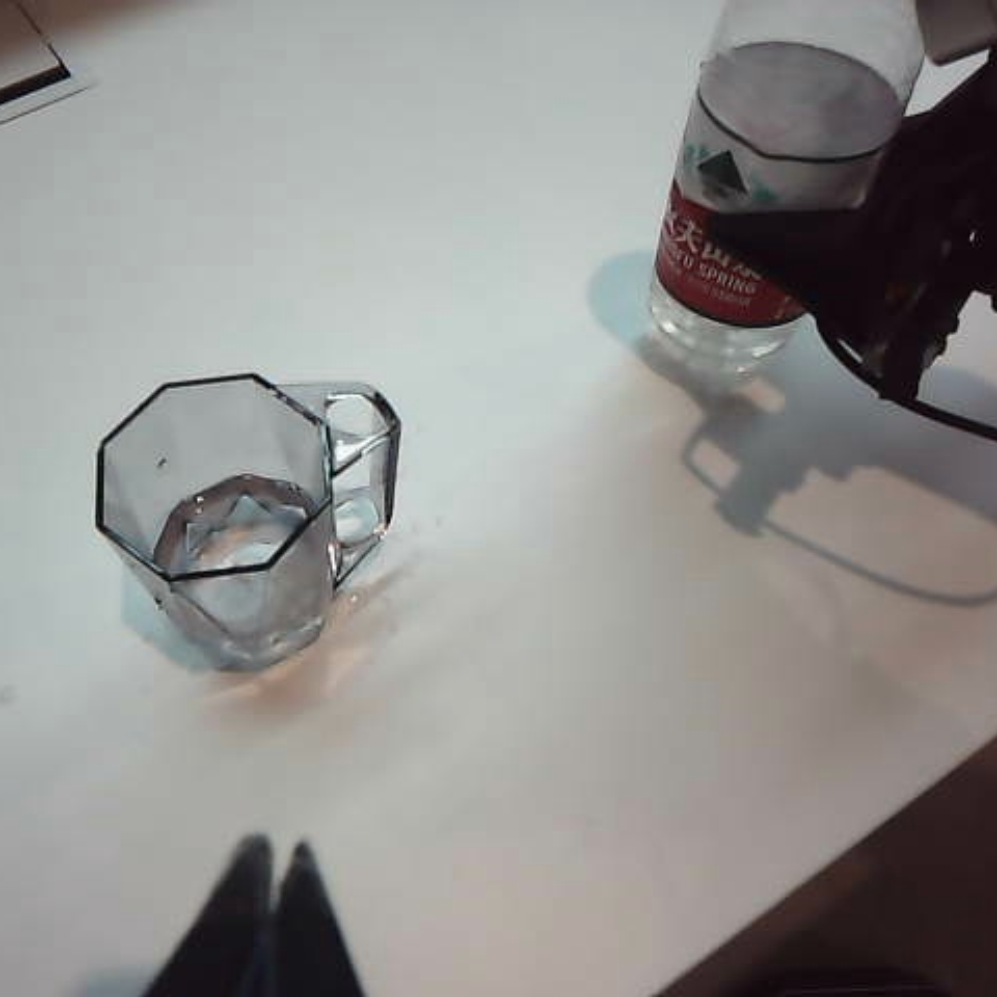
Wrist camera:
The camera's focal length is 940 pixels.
> In the camera image, which way should you move to go from the mug toward the bottle at column 806, row 82, left or right?
Right
> If motion from the bottle at column 806, row 82's position to the mug's position continued one more equal step, would it end up to the right or left of the mug?
Left
